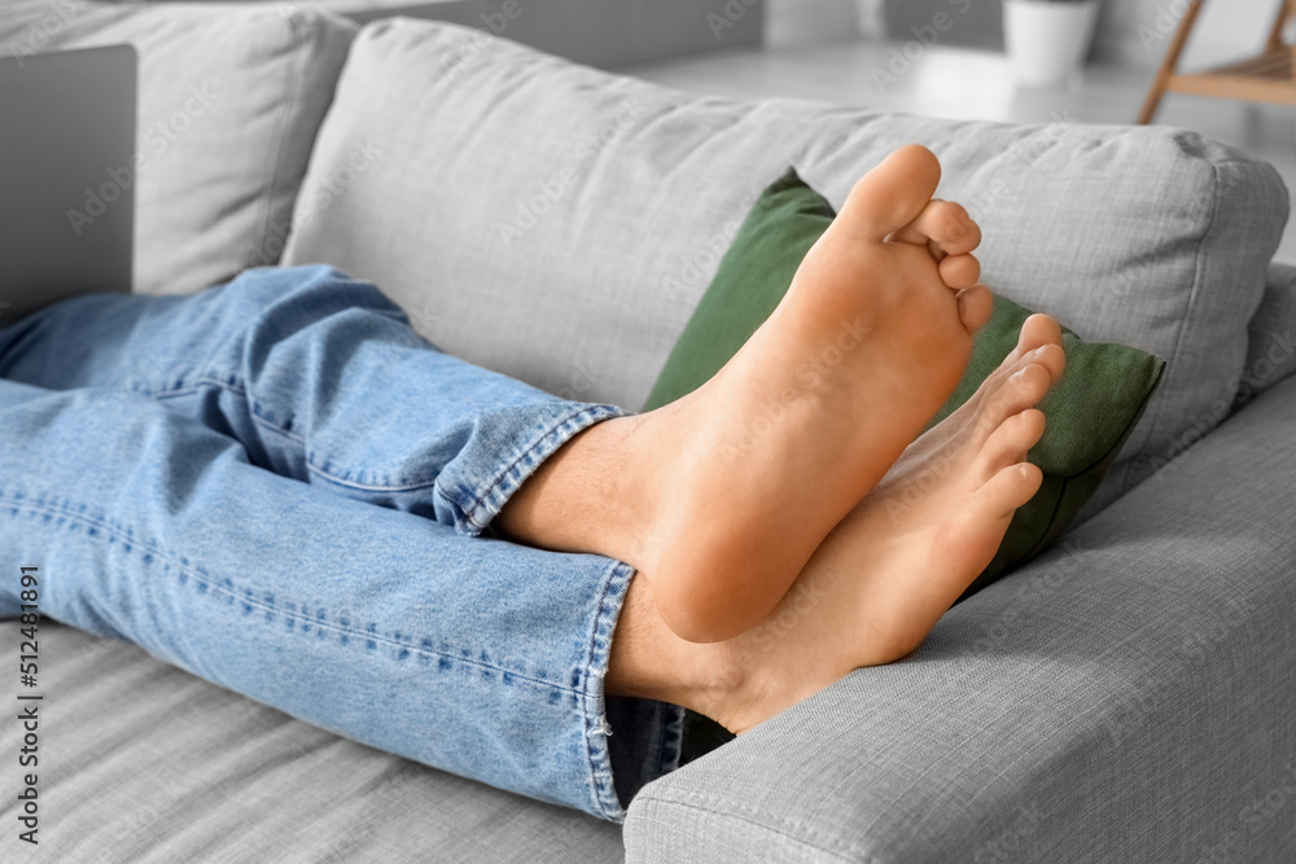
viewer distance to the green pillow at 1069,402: 115 cm
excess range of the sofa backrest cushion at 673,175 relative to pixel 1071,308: 22 cm
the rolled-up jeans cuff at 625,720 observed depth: 117 cm
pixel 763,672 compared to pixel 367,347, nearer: pixel 763,672
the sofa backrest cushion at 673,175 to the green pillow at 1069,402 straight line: 46 cm
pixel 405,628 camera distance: 115 cm
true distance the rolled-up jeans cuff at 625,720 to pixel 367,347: 37 cm
